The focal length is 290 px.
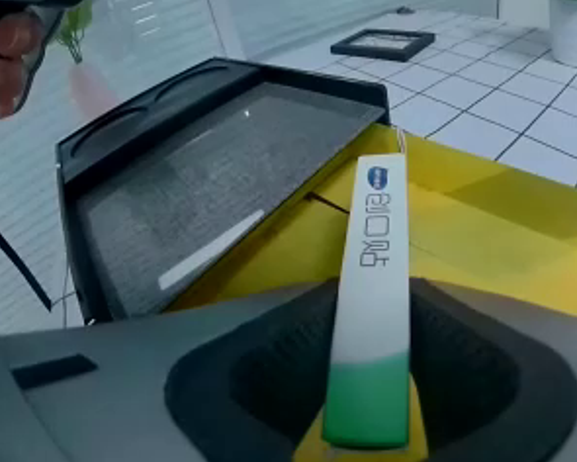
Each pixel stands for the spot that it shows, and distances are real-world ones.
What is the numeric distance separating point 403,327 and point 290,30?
0.610m

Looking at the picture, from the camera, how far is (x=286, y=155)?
0.610ft

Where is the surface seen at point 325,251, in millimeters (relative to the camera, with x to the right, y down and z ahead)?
(23, 14, 197)

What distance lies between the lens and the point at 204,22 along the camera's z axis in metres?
0.448

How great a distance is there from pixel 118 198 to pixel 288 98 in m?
0.152

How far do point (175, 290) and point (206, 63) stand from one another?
0.284 m

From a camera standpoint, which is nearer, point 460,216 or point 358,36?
point 460,216

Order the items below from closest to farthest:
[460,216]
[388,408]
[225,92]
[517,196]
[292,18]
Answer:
1. [388,408]
2. [517,196]
3. [460,216]
4. [225,92]
5. [292,18]

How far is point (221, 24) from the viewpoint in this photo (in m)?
0.450

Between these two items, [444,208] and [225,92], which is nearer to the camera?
[444,208]

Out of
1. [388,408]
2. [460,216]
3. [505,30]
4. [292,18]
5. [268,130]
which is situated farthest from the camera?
[292,18]

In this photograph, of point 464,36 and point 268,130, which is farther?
point 464,36

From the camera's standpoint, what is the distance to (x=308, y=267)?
19.4cm

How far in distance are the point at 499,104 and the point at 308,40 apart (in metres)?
0.460

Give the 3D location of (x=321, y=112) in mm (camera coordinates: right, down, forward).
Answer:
(22, -86, 206)

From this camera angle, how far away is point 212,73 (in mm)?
294

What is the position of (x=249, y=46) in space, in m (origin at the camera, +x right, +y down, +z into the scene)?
(-0.094, -0.344, 0.505)

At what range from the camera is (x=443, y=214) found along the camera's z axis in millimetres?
184

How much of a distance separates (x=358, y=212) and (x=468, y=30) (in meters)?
0.542

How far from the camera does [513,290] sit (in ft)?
0.459

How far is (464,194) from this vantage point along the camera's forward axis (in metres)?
0.177

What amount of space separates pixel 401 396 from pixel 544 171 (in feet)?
0.683

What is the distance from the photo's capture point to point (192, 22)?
0.440 meters
